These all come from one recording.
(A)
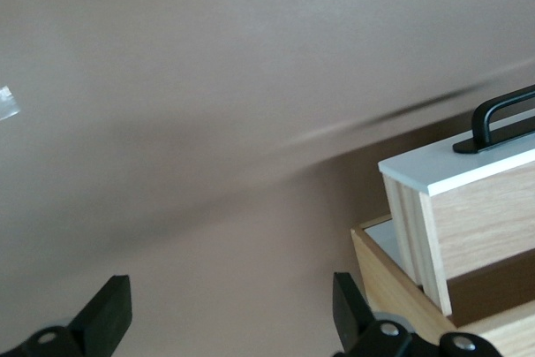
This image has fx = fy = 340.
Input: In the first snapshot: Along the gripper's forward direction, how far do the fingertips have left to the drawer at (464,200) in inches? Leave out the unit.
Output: 7.5
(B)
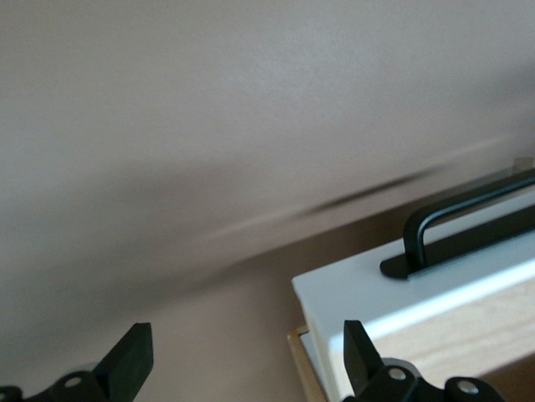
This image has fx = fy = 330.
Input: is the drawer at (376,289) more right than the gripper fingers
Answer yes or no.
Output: yes
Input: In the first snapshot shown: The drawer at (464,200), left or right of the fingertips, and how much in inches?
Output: right 9.0
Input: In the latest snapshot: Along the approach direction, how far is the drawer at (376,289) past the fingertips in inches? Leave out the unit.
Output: 1.9
